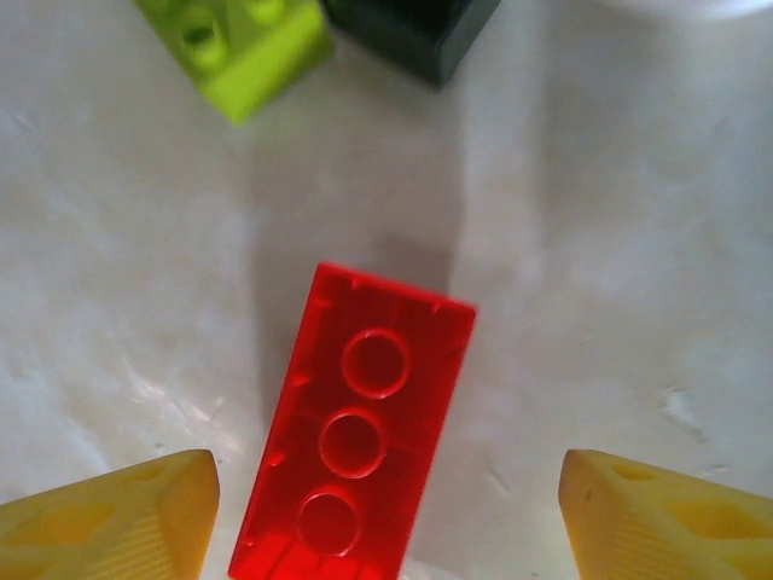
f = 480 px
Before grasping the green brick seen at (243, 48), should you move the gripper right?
no

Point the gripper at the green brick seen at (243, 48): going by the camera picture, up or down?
up

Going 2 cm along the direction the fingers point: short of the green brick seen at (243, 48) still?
yes

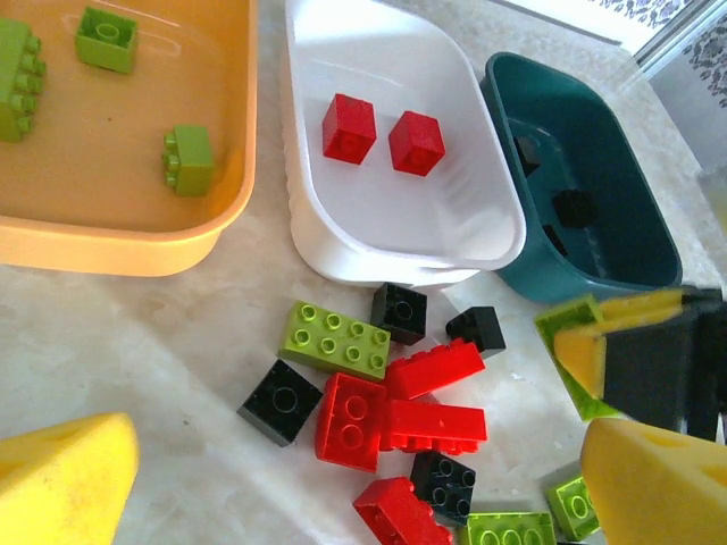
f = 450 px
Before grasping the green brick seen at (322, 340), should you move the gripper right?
no

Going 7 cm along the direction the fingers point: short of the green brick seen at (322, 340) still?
yes

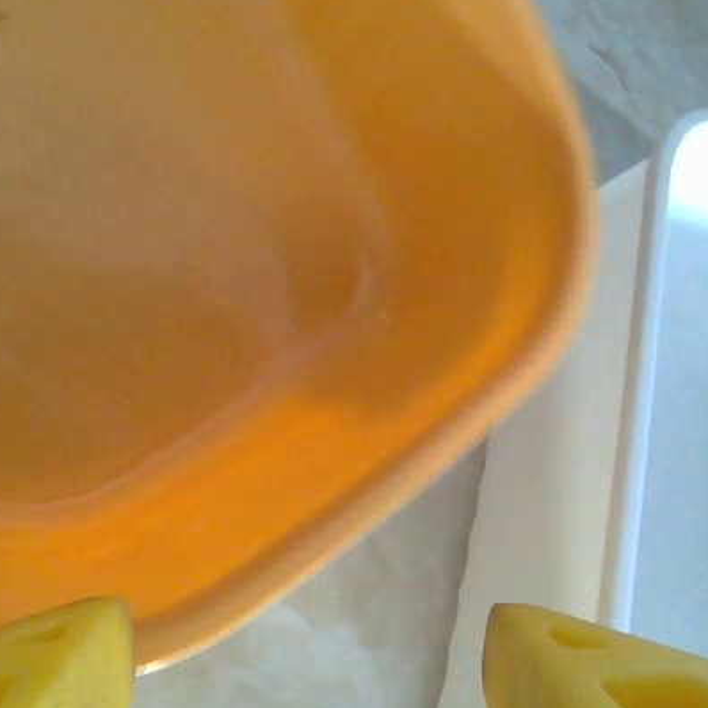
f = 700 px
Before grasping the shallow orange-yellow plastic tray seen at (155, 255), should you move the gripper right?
no

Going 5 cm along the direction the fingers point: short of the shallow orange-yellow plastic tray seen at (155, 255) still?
yes

